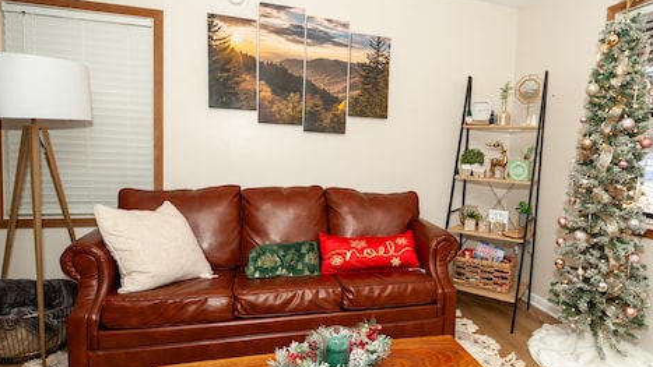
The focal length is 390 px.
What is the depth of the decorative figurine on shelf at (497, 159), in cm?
339.5
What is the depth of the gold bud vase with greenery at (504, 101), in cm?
335.4
